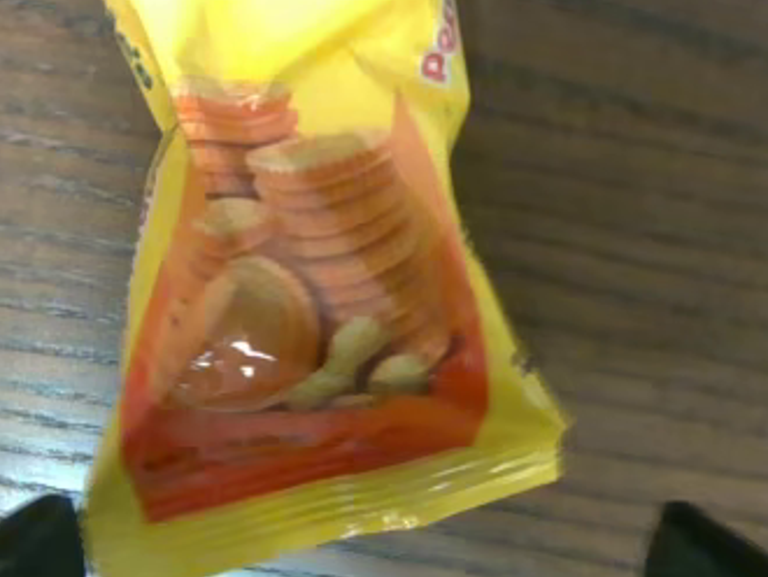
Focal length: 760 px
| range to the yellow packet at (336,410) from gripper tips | 2.0 cm. |
